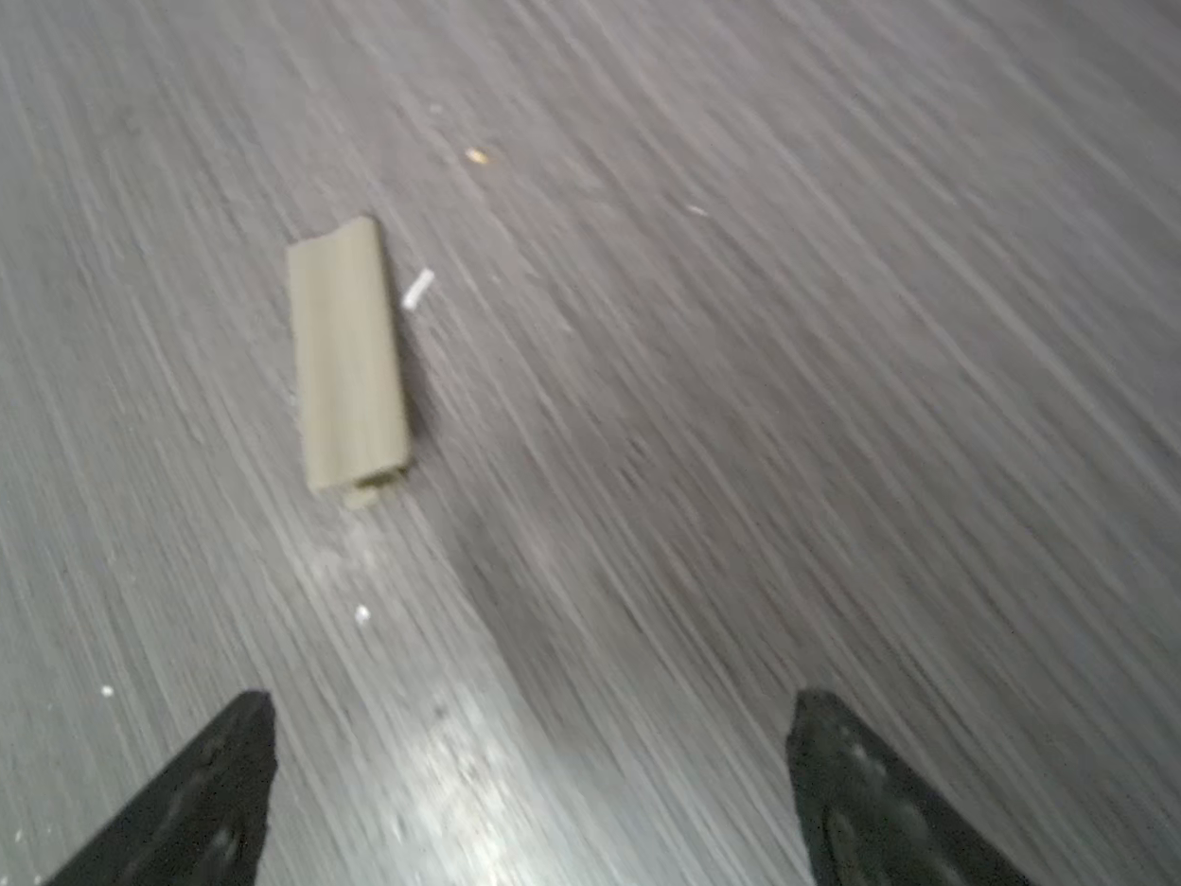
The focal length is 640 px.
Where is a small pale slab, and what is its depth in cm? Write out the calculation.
Pixel: (347, 363)
Edge pixels: (332, 231), (361, 486)
Span in pixels = sqrt((361 - 332)^2 + (486 - 231)^2) = 257 px
Physical span ≈ 5.6 cm
Depth = focal length * physical span / span in pixels = 640 * 5.6 / 257 = 13.9 cm
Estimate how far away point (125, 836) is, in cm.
6.7
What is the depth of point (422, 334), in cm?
14.2
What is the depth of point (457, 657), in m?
0.131
